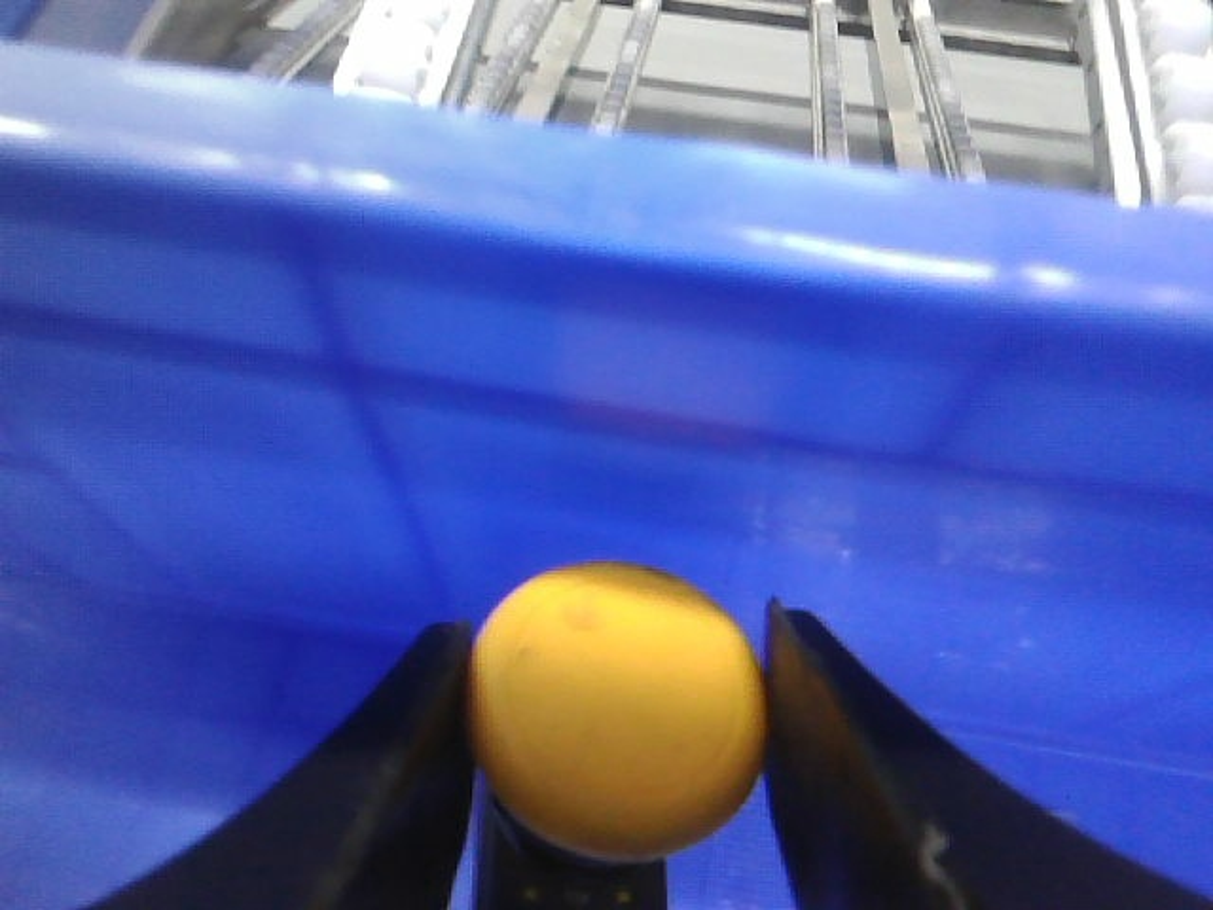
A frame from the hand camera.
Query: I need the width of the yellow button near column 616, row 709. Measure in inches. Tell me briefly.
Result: The yellow button near column 616, row 709 has a width of 1.3 inches.
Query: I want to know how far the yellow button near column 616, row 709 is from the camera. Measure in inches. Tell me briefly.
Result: From the lens, the yellow button near column 616, row 709 is about 4.0 inches away.
